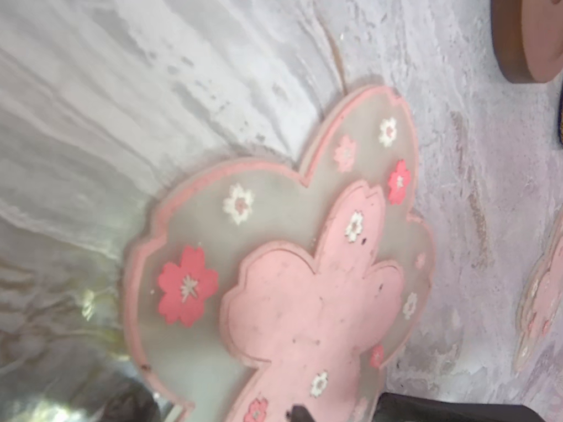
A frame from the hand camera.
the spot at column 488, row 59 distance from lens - 18 cm.
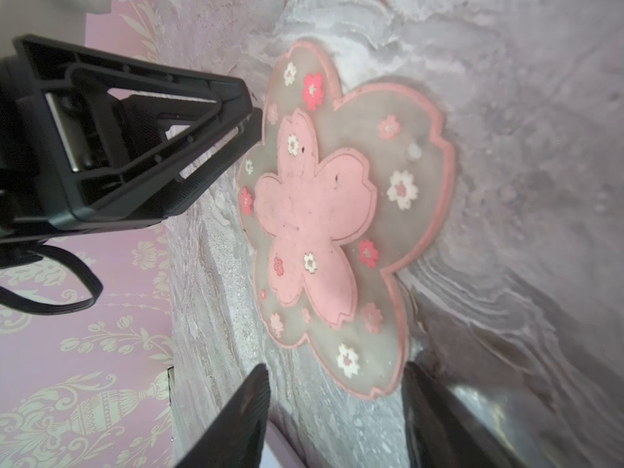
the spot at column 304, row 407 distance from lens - 16 cm.
